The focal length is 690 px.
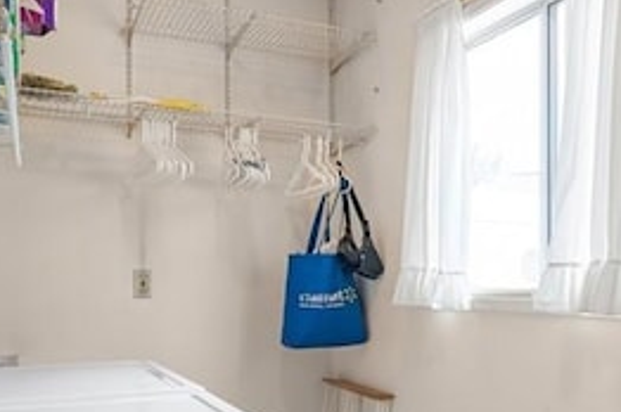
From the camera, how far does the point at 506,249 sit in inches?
90.2

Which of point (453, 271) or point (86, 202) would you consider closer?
point (453, 271)

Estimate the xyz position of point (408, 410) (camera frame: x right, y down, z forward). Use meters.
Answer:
(0.39, 0.81, 2.64)

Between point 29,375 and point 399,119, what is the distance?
5.51 ft

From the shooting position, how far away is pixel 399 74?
2.86m

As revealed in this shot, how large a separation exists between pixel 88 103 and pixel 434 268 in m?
1.47

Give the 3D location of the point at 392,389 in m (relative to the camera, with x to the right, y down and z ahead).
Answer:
(0.34, 0.76, 2.76)

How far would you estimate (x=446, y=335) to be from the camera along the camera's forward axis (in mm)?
2424

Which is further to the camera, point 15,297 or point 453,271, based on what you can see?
point 15,297

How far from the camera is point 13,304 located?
284 centimetres

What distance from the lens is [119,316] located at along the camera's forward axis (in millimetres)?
2960

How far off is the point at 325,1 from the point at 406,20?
2.51 ft

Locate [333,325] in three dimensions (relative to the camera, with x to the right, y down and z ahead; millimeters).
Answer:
(100, 499, 2823)

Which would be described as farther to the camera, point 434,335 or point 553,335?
point 434,335

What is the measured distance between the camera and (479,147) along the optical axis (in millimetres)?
2447

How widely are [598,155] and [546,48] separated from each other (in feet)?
2.09

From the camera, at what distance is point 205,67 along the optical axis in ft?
10.6

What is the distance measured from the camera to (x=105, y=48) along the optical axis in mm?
3084

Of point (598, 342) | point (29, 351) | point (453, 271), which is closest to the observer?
point (598, 342)

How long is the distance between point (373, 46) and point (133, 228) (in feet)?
4.21

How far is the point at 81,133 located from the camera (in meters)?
3.02

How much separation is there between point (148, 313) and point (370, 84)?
137 centimetres

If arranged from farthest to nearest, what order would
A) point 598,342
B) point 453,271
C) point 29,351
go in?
point 29,351 > point 453,271 > point 598,342
